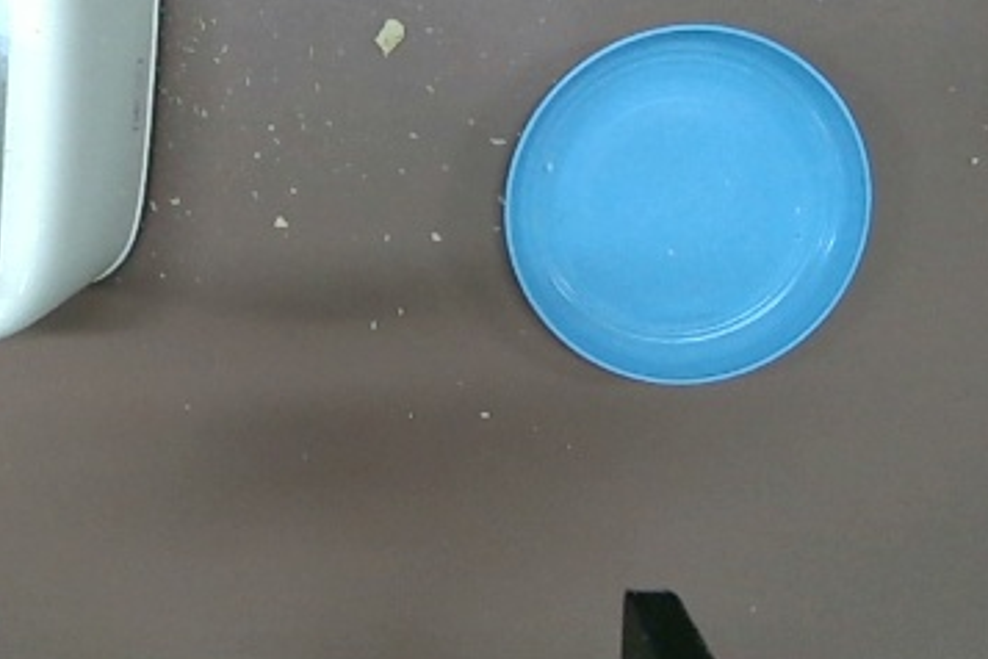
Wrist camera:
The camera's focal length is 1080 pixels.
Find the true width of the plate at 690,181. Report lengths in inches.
7.7 inches.
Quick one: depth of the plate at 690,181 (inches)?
23.4 inches.
